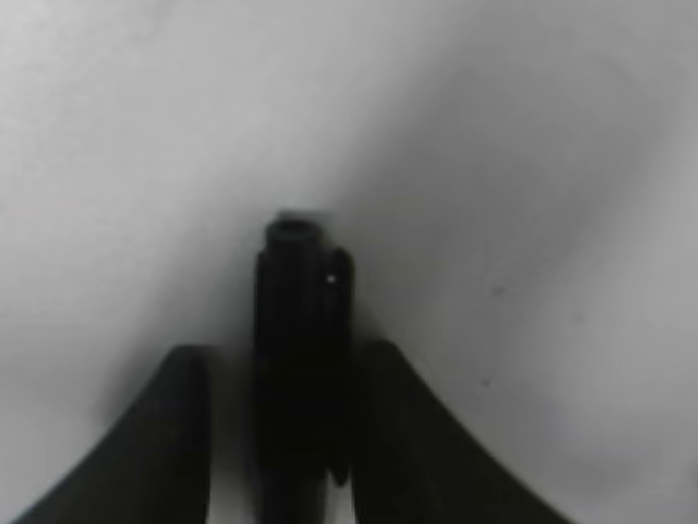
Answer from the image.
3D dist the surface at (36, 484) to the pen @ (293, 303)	5.1 centimetres
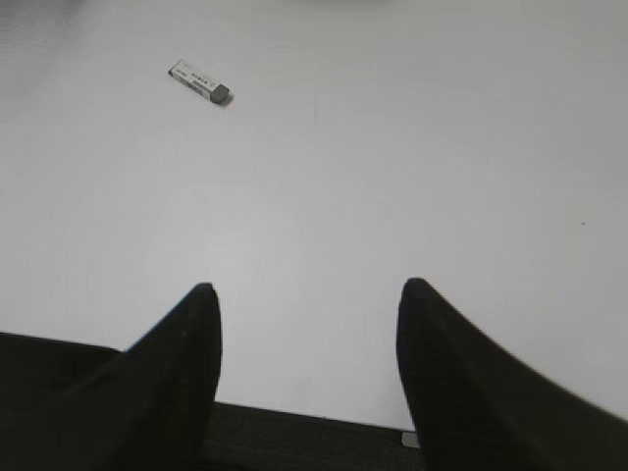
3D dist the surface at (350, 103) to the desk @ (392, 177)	7.9 centimetres
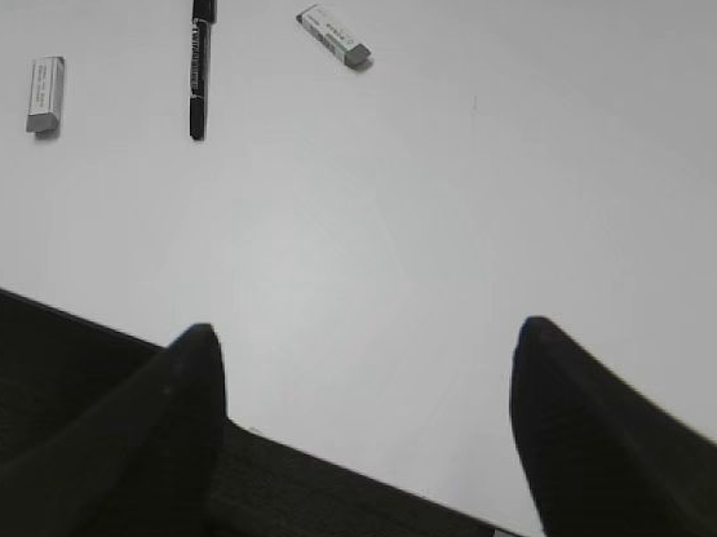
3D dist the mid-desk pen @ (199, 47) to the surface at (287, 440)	25.9 centimetres
